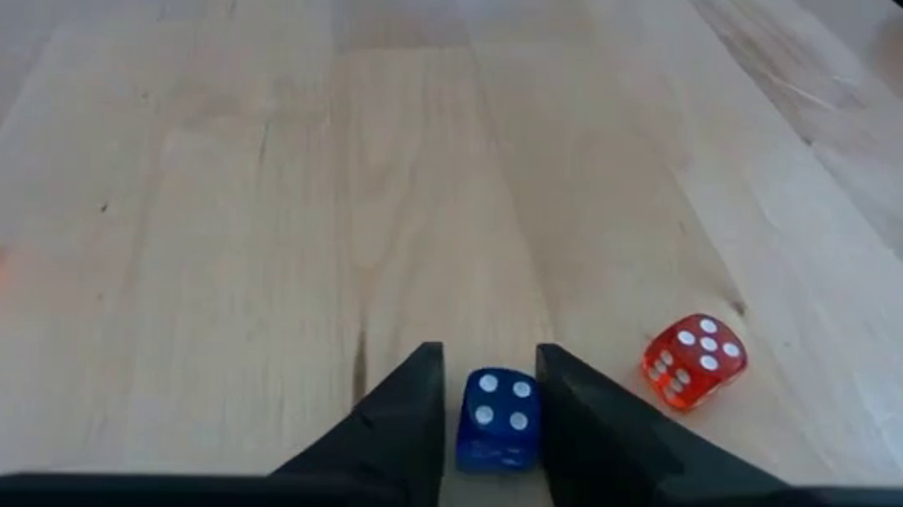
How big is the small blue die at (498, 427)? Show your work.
True span ≈ 1.8 cm
Edges: (498, 369), (498, 470)
Span in pixels = 470 - 369 = 101 px
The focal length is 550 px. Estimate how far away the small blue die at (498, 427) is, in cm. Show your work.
Distance from the camera = focal length * true span / span in pixels = 550 * 1.8 / 101 = 9.8 cm
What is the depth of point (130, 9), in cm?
18.5
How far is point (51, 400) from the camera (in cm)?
10.8
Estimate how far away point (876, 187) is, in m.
0.166
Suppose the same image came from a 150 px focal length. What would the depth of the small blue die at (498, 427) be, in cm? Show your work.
Distance from the camera = focal length * true span / span in pixels = 150 * 1.8 / 101 = 2.7 cm
